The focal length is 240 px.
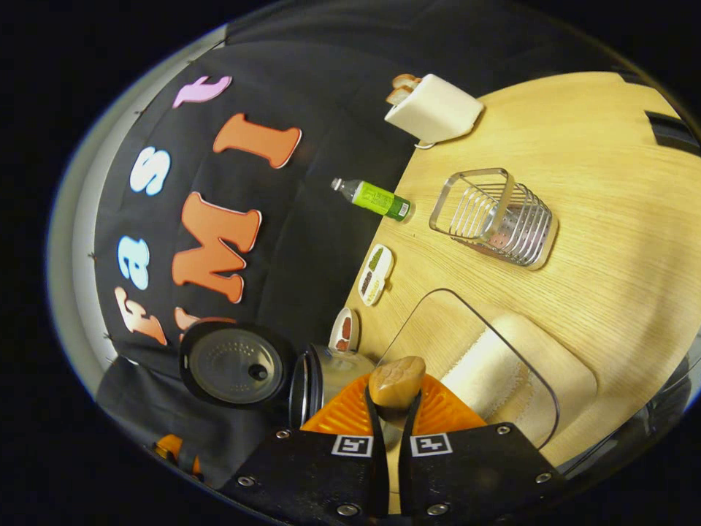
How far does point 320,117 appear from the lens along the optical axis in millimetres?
636

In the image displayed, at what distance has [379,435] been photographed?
6.9 cm

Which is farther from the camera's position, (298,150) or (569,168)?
(298,150)

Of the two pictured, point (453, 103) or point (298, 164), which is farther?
point (298, 164)

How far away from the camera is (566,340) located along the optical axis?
128mm

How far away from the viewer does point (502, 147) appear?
0.28 m

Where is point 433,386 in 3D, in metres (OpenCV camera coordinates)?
(0.043, 0.079, 0.107)

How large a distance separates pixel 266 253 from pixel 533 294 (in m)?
0.76

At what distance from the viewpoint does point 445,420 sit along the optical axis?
7.4 centimetres

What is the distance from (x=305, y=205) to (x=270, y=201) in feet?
0.39

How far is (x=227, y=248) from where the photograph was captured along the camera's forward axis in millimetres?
727

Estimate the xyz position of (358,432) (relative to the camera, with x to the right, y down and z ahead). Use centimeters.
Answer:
(-0.1, 7.8, 7.2)

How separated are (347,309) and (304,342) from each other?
344mm

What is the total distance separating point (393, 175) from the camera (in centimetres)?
74.5

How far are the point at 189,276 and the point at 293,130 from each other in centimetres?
67.9

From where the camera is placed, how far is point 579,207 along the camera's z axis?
0.14 meters

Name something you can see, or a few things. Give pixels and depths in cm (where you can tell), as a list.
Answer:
- tabletop [622, 241]
- wooden spoon [396, 381]: 9.9 cm
- rice cooker [318, 379]
- clear rice container [504, 365]
- wire chopstick holder [494, 215]

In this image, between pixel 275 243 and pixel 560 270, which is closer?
pixel 560 270
